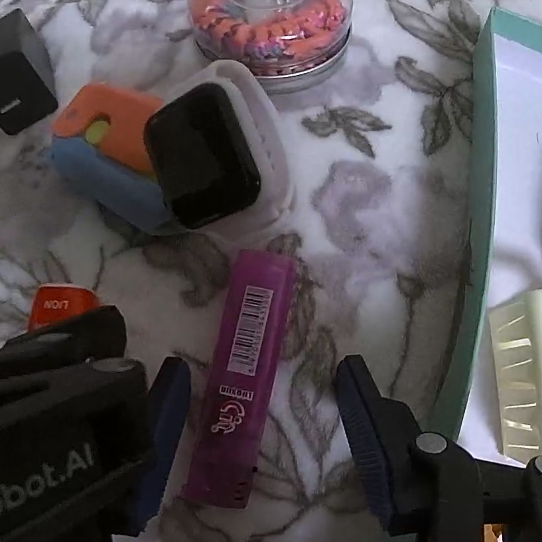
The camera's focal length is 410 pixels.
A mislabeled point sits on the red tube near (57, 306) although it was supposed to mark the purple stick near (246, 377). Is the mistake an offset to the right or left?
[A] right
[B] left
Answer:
[B]
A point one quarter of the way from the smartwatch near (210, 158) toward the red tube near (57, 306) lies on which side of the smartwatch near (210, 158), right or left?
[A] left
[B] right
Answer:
[A]
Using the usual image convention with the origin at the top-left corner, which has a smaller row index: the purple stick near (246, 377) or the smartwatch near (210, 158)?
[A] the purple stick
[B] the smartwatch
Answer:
[B]
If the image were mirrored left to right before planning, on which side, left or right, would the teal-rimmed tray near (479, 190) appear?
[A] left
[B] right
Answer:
[A]
